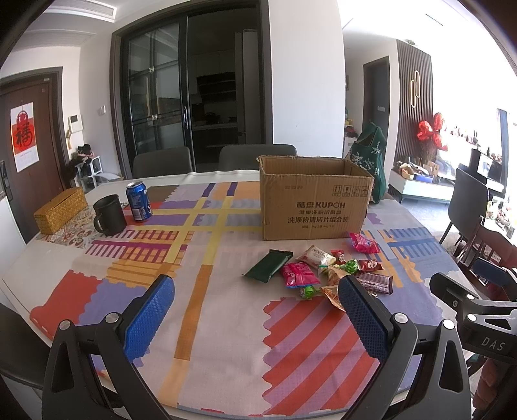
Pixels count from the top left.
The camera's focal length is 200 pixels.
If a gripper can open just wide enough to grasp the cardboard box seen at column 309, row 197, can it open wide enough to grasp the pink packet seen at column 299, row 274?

Yes.

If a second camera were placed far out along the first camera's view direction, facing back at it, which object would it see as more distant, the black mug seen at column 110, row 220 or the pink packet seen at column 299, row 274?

The pink packet.

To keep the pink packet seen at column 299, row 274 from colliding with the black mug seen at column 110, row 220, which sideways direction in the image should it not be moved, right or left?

Left.

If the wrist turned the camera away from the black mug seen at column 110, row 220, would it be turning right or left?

Right.

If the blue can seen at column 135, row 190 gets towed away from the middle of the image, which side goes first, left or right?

Left.

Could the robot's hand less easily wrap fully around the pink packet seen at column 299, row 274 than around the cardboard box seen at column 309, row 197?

No.

